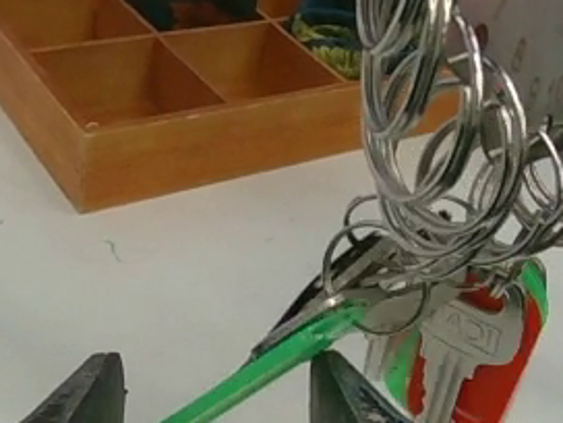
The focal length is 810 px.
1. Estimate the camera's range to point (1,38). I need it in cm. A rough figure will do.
~46cm
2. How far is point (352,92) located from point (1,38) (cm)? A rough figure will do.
~21cm
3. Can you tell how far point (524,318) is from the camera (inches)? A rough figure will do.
~6in
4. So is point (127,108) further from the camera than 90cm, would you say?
no
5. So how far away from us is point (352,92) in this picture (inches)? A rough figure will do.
~19in
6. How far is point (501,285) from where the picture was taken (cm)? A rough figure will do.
~14cm
